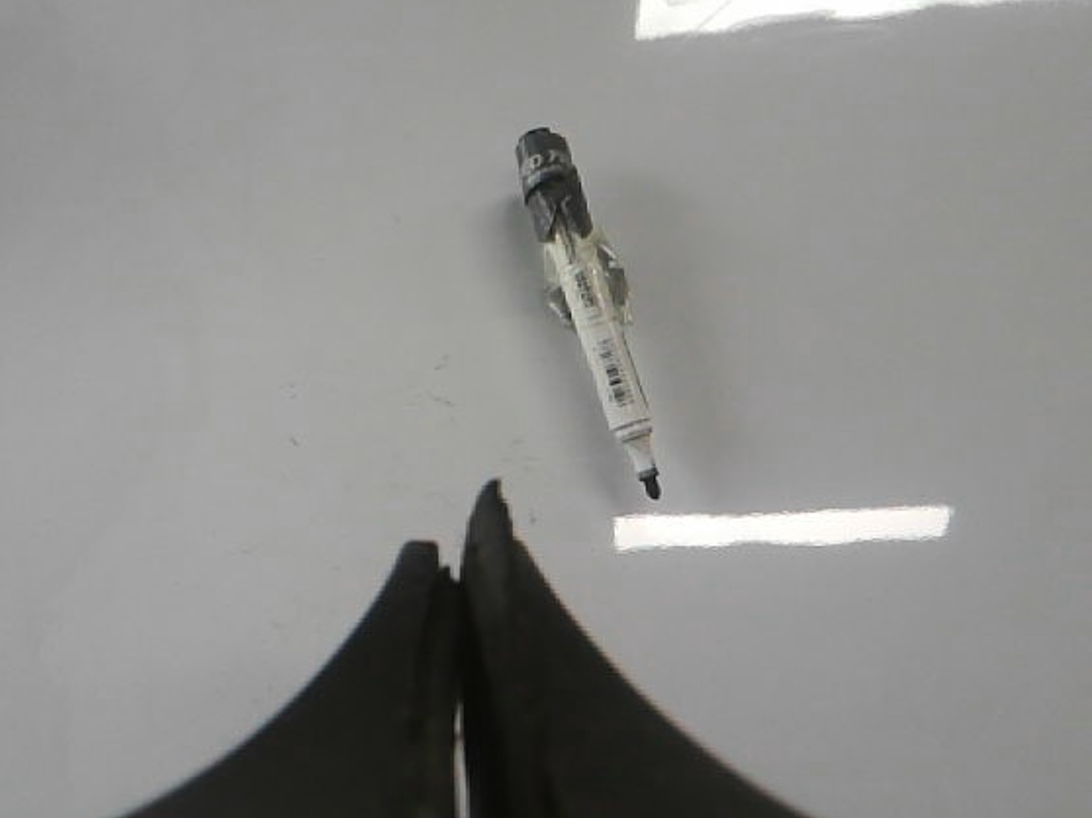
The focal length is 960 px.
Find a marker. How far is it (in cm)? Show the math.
Location: (586, 280)
Opposite edges: (546, 128), (628, 457)
Size in pixels = sqrt((628 - 546)^2 + (457 - 128)^2) = 339 px
True size ≈ 12.0 cm
Depth = focal length * true size / size in pixels = 960 * 12.0 / 339 = 34.0 cm
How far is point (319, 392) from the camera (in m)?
0.358
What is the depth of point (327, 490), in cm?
35.0
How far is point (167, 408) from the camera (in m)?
0.361
